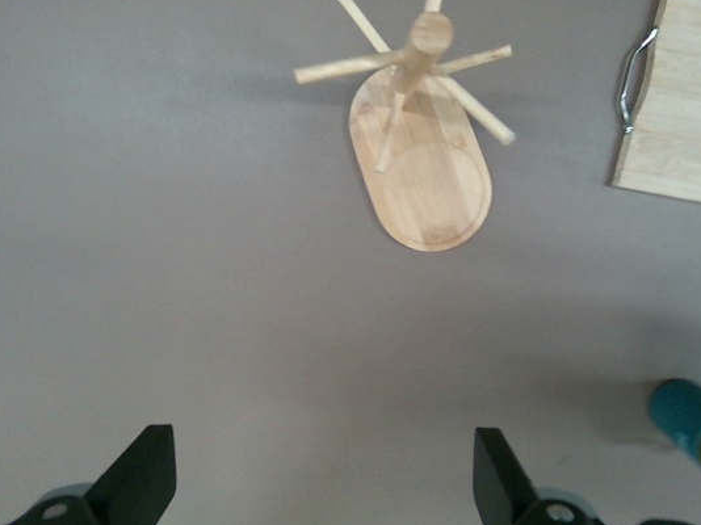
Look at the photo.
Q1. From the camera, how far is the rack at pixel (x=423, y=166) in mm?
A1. Roughly 589 mm.

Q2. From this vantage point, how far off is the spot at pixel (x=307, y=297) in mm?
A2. Roughly 629 mm.

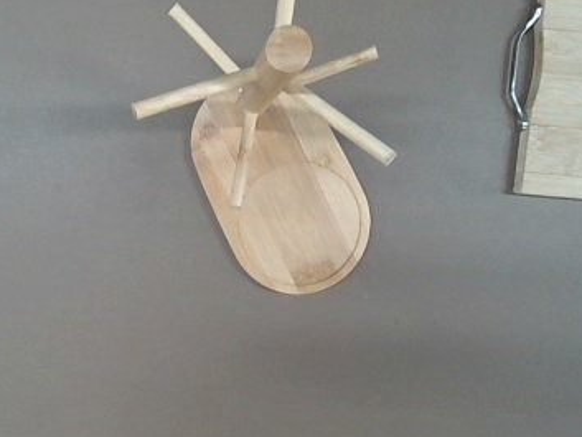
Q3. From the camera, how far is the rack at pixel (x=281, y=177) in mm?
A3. Roughly 622 mm.

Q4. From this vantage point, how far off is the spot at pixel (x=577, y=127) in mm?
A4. Roughly 660 mm.

